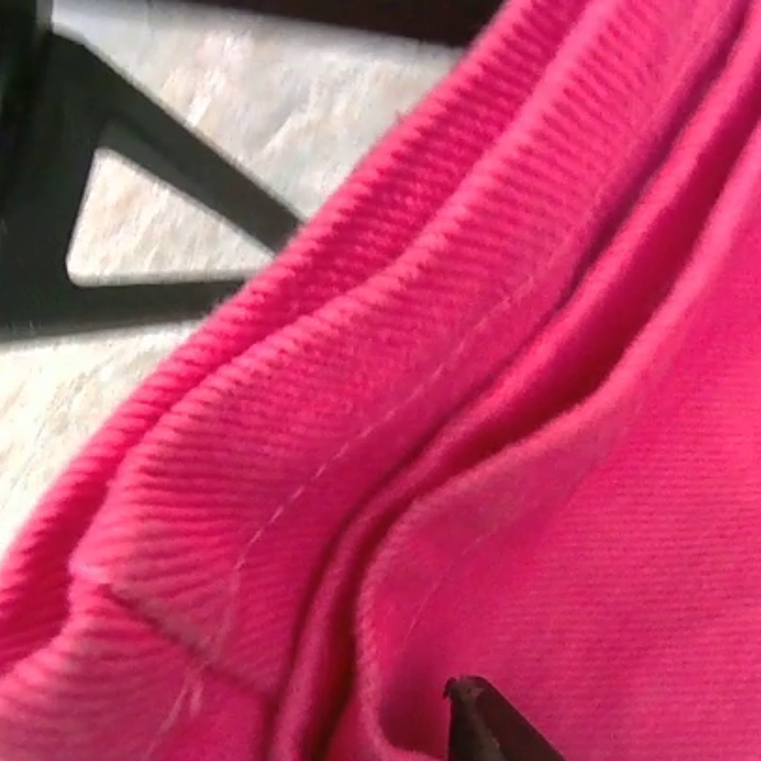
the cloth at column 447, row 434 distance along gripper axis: 7 mm.
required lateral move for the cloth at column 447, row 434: Right.
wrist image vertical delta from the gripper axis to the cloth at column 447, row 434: Up 37 mm.
